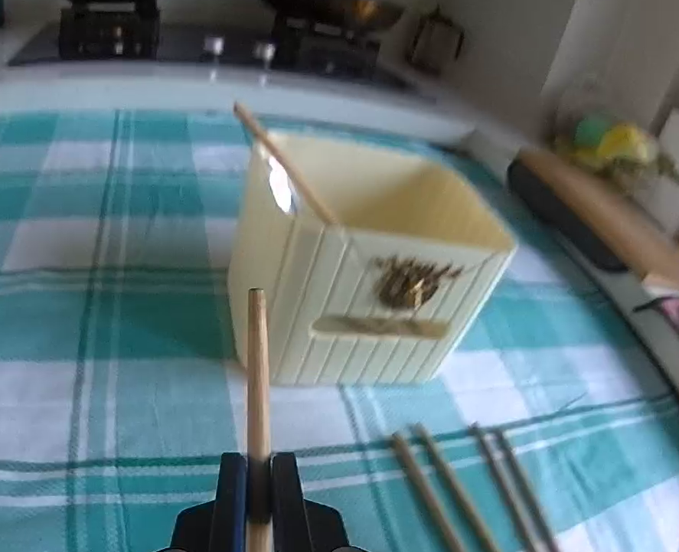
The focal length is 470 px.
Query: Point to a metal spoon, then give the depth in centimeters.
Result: The camera can't see the metal spoon from here.
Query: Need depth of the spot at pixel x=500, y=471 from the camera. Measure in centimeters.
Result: Looks like 30.4 centimetres.
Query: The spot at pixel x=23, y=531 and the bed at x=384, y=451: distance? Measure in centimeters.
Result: I don't see any bed in this image.
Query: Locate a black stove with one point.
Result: x=212, y=44
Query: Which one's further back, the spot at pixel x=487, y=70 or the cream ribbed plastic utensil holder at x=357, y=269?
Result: My answer is the spot at pixel x=487, y=70.
